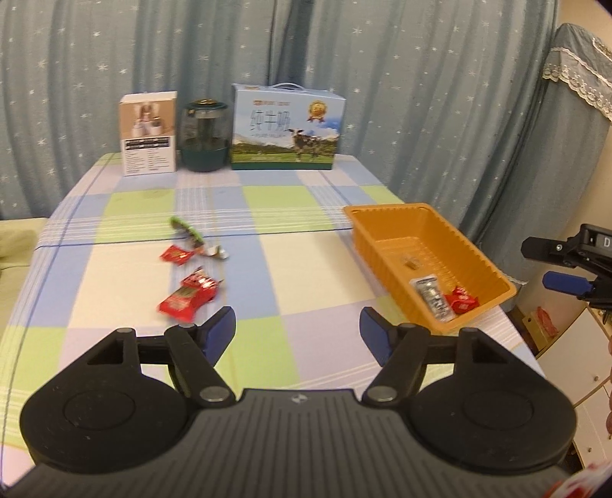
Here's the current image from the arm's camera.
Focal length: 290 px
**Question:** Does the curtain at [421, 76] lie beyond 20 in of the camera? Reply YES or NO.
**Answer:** YES.

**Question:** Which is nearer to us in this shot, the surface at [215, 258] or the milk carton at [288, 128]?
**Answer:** surface at [215, 258]

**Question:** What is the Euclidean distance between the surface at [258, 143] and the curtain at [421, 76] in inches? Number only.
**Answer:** 27.9

